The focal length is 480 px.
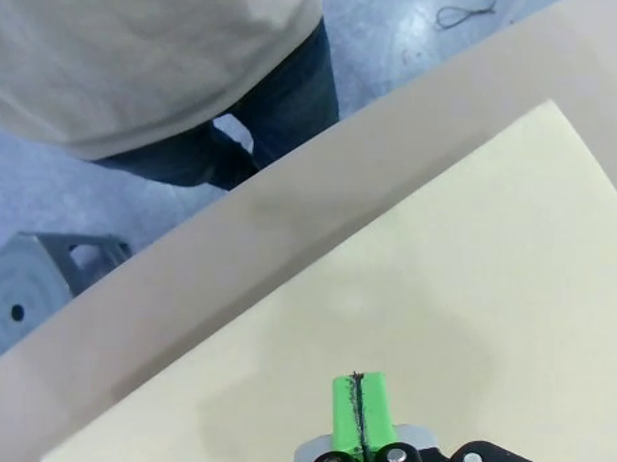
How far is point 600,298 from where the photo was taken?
21.5 centimetres

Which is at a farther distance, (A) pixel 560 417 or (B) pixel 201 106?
(B) pixel 201 106

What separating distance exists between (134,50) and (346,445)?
30.3 centimetres

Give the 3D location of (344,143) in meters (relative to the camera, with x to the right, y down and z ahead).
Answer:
(0.026, -0.065, 0.350)

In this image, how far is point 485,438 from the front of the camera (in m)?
0.206

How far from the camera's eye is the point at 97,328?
331 mm

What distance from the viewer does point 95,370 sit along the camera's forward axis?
327 mm

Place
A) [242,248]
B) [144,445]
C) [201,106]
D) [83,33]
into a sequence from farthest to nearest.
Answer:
[201,106] > [242,248] > [83,33] > [144,445]

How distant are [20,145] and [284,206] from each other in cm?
141.0

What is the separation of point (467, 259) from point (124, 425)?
0.182 m

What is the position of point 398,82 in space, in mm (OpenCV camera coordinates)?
(252, -423, 1303)

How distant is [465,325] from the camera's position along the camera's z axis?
21.3cm

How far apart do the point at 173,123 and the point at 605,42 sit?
41.9cm

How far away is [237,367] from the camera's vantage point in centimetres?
21.0

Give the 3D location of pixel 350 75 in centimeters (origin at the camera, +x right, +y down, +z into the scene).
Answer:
(11.7, -44.0, 130.7)

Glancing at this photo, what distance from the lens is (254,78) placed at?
445 mm

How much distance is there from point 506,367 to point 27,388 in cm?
34.6

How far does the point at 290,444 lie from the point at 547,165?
0.616ft

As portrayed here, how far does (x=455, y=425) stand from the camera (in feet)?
0.678

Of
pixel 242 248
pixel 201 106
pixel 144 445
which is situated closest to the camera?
pixel 144 445

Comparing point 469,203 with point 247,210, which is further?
point 247,210

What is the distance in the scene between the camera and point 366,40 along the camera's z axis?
4.344 ft

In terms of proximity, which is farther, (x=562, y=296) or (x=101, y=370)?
(x=101, y=370)
